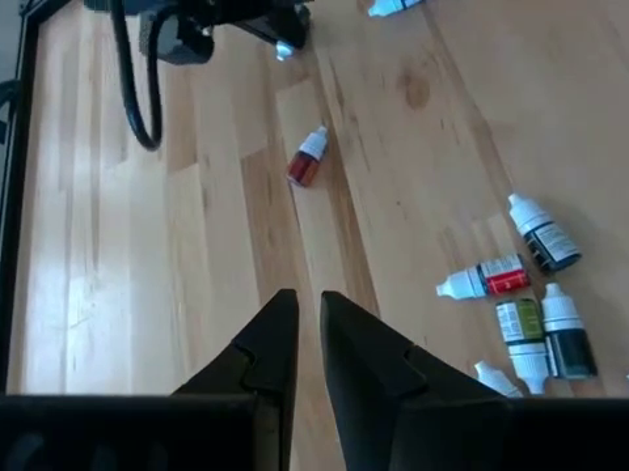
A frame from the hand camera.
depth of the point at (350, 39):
0.351 m
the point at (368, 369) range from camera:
0.070 m
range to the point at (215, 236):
0.352 m
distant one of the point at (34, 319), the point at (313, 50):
the point at (34, 319)
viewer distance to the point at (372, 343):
0.077 m
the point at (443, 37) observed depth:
0.316 m
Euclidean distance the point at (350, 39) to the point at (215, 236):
0.196 m
